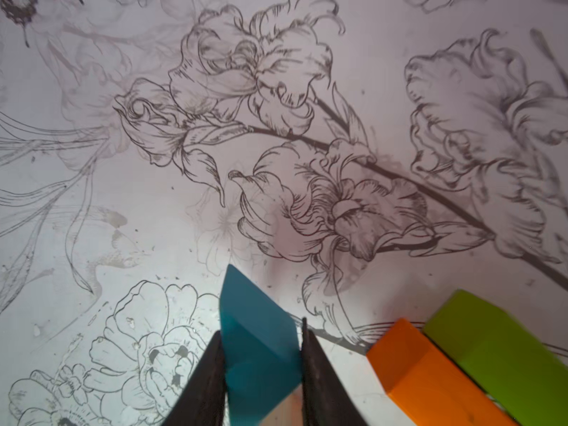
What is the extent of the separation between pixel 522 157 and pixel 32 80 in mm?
296

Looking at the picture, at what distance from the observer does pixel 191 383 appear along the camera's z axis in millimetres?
68

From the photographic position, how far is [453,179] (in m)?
0.140

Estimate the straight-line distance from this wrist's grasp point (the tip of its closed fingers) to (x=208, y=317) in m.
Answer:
0.061

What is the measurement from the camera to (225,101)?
0.459 feet

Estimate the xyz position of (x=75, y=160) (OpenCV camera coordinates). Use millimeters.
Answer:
(-134, -31, 141)

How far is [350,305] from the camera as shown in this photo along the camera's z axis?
142mm

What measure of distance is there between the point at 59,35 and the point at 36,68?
2.5 cm

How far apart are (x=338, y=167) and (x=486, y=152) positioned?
7.8 centimetres

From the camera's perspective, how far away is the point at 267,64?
0.139 m

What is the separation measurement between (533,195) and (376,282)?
0.092 metres

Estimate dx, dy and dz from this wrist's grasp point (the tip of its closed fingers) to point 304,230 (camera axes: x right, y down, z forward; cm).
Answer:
(1.9, -4.0, 4.6)

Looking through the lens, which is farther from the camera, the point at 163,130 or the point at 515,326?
the point at 163,130

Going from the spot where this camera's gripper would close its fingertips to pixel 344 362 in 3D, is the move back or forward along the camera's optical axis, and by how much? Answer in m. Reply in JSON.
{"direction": "forward", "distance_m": 0.048}

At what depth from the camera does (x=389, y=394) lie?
0.117 m

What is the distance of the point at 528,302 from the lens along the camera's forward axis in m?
0.142

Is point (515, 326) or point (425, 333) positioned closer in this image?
point (515, 326)

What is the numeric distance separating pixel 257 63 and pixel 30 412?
0.255 meters

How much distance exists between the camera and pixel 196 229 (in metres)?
0.142

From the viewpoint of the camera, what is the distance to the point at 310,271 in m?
0.142

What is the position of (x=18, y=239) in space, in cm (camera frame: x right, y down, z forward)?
(-17.5, 1.6, 14.3)

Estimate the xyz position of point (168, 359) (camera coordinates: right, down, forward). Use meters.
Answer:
(-0.072, 0.084, 0.144)

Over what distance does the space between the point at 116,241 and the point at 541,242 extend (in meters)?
0.241

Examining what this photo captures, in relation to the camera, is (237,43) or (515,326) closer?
(515,326)

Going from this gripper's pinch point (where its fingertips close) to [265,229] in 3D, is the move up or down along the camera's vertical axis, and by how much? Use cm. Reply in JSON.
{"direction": "up", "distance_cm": 4.0}
